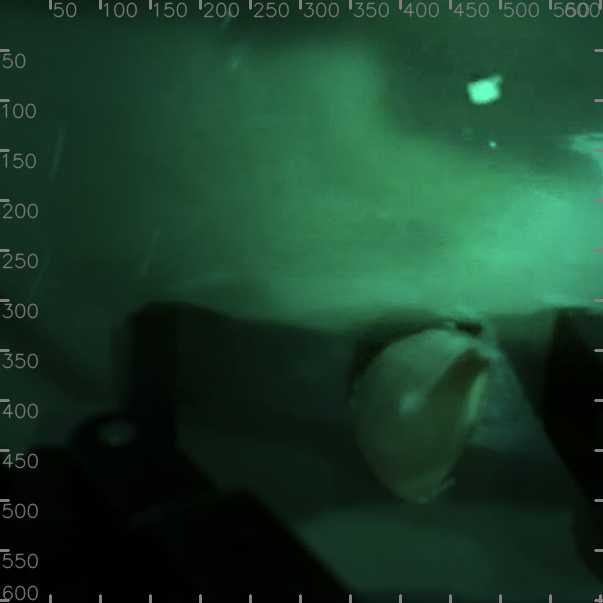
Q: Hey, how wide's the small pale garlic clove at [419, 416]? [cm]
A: 2 cm.
